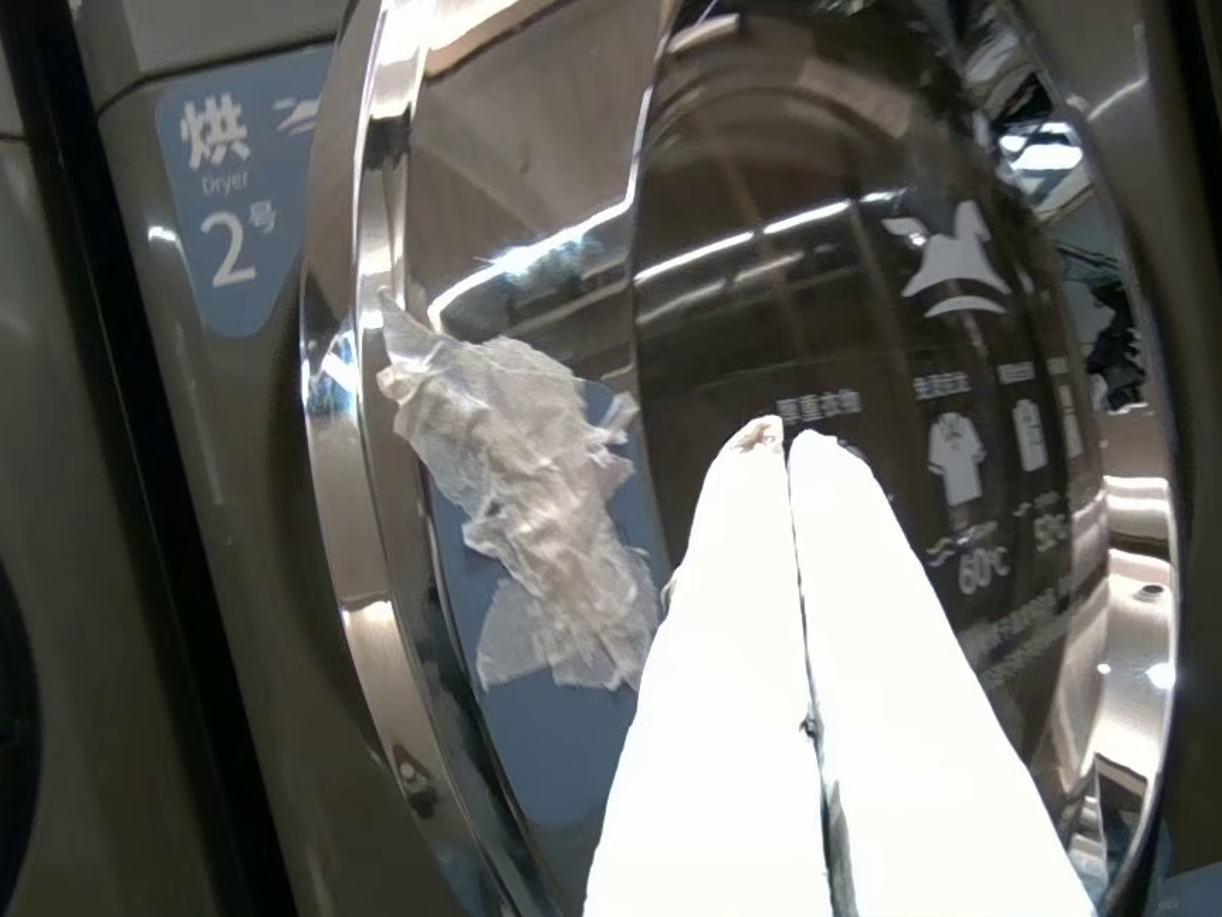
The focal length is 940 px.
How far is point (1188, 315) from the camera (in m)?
0.589
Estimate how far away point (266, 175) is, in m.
0.550
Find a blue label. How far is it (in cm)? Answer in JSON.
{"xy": [236, 115], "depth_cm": 54.8}
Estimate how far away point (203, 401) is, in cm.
56.2
